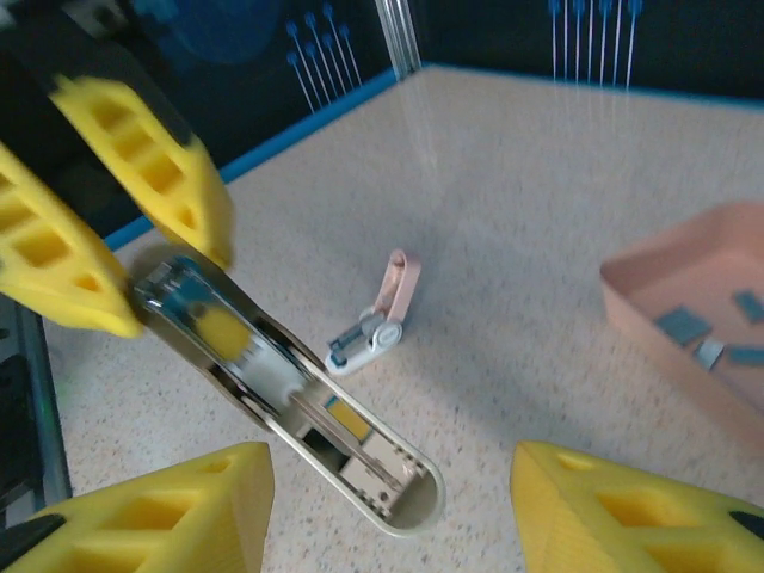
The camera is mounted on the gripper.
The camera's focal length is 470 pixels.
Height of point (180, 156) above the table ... 9.3 inches
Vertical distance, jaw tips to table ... 7.7 inches
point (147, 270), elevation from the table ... 8.5 inches
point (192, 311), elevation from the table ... 8.0 inches
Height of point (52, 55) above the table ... 10.5 inches
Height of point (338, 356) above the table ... 0.6 inches
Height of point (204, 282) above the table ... 8.2 inches
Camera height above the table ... 11.1 inches
